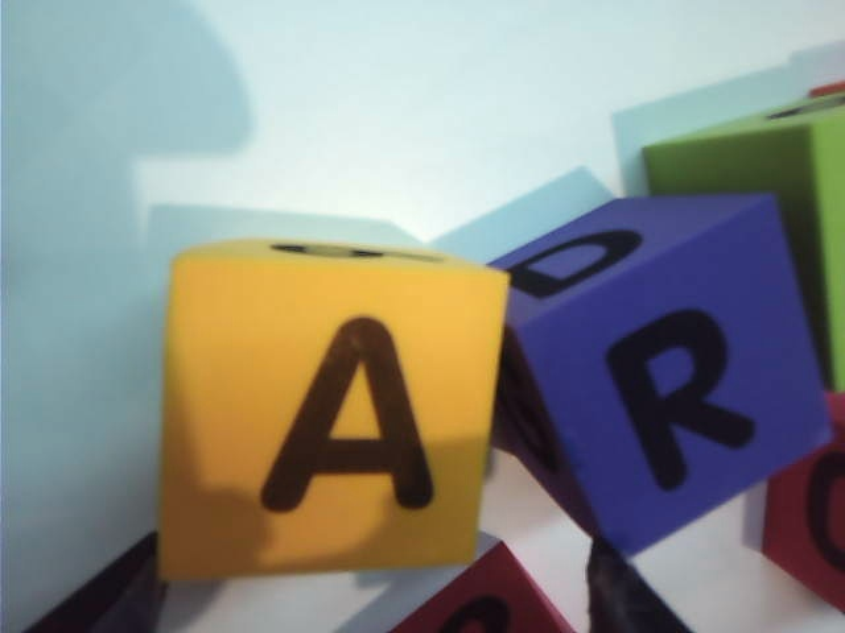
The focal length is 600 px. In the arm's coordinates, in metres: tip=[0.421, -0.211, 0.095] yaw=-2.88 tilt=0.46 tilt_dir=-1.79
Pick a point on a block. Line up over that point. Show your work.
Block: pixel (332, 416)
Where the gripper would land: (373, 551)
Gap right in the picture ≈ -0.006 m
Gap up in the picture ≈ 0.023 m
Picture right, in the arm's axes = (cos(yaw), sin(yaw)) = (cos(-2.88), sin(-2.88)) = (-0.966, -0.259)
Picture up, in the arm's axes = (-sin(yaw), cos(yaw)) = (0.259, -0.966)
Move = gap right × picture right + gap up × picture up = -0.006 × (-0.966, -0.259) + 0.023 × (0.259, -0.966) = (0.012, -0.021) m
Target = tip + move = (0.421, -0.211) + (0.012, -0.021) = (0.433, -0.232) m
Distance to move = √(0.012² + (-0.021)²) = 0.024 m
Lined up before the move (within 0.02 m)? 0.024 ≥ 0.02, so no
